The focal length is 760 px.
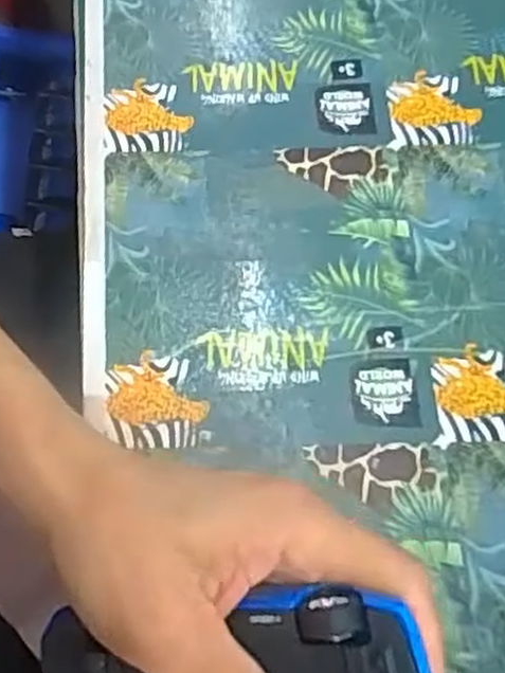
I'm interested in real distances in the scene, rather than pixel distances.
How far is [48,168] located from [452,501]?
0.78 metres

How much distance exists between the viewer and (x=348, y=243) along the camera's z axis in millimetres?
375

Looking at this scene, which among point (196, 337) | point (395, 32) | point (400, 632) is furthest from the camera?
point (395, 32)

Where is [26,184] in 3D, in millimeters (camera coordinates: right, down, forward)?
(-308, -206, 989)

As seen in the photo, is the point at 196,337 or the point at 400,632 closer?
the point at 400,632

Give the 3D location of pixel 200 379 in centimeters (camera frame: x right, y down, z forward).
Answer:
(-2.5, 1.7, 35.3)

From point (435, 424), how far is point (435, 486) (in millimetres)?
25

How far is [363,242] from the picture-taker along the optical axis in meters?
0.38

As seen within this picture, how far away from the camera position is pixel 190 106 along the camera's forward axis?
380 mm

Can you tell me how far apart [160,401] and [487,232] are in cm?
17.6

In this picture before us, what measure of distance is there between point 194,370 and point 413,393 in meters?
0.10

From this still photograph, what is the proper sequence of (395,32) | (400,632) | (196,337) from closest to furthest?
1. (400,632)
2. (196,337)
3. (395,32)

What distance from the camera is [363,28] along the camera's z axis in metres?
0.40

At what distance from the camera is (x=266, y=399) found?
1.163 feet

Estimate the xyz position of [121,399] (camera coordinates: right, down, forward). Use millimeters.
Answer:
(-60, 26, 345)

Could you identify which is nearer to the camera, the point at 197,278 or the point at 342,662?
the point at 342,662

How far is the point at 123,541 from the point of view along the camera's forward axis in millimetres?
259

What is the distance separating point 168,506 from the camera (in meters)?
0.27

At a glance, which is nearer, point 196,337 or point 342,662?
point 342,662

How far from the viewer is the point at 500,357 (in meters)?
0.37

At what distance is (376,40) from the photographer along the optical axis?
399 mm

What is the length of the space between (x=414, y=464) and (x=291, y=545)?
0.11 metres

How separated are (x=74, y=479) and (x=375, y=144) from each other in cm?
22.2
